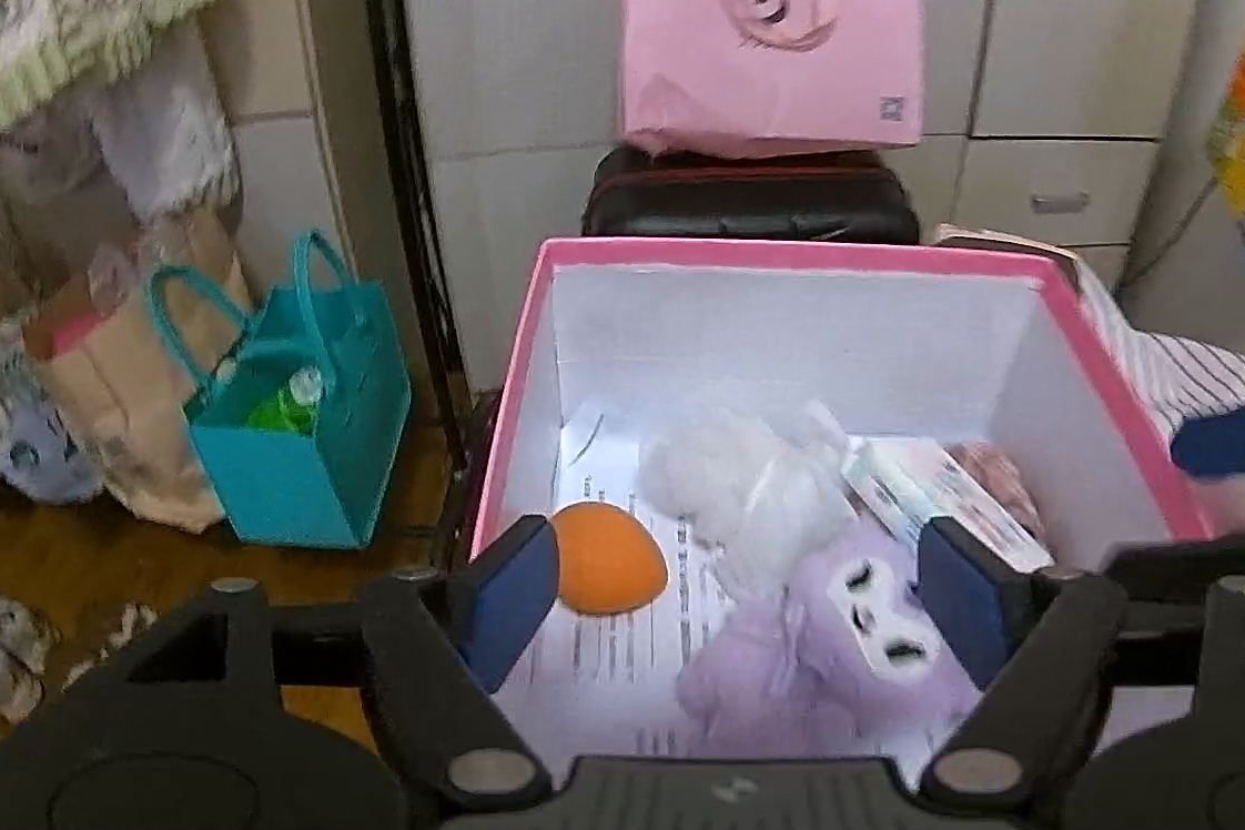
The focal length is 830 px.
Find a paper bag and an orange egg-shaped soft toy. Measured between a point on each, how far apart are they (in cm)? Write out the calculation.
Paper bag: at (111, 376), depth ≈ 74.7 cm
Orange egg-shaped soft toy: at (610, 559), depth ≈ 29.4 cm
Difference across the image ≈ 65.7 cm
Depth difference = 74.7 − 29.4 = 45.3 cm
Total distance = √(difference across the image² + depth difference²) = √(65.7² + 45.3²) = 79.8 cm
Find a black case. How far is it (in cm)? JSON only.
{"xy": [755, 199], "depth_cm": 84.6}
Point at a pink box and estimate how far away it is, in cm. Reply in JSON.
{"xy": [788, 254], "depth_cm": 31.6}
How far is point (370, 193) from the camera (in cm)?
114.0
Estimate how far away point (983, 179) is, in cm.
110.6
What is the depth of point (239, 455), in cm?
76.4
